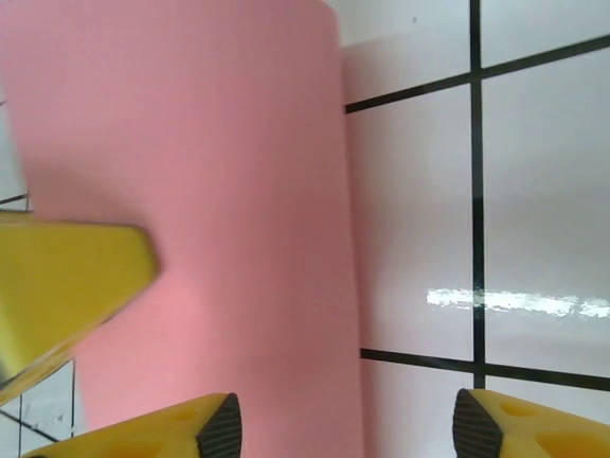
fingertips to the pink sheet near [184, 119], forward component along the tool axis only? 1.9 in forward.
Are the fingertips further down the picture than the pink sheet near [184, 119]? Yes.
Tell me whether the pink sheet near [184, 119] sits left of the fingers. yes
